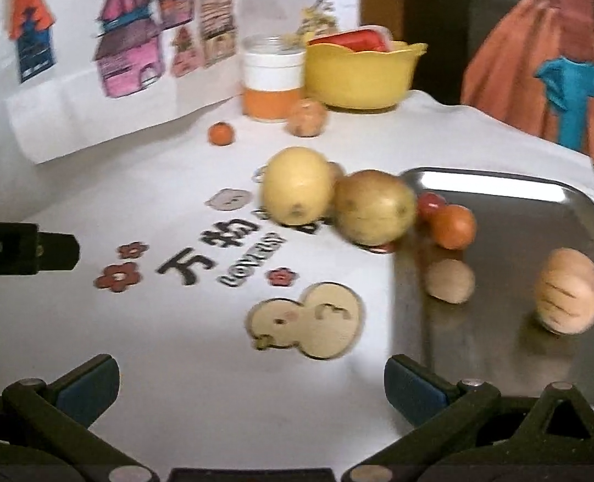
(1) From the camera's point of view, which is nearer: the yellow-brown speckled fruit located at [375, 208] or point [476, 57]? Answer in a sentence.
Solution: The yellow-brown speckled fruit located at [375, 208] is closer.
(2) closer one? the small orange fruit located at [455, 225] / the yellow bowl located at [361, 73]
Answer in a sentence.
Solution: The small orange fruit is closer.
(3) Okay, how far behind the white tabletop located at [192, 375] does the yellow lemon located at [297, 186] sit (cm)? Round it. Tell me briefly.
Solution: Approximately 9cm.
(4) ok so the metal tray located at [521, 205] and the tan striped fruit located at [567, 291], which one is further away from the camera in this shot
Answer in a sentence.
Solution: The farther one is the metal tray.
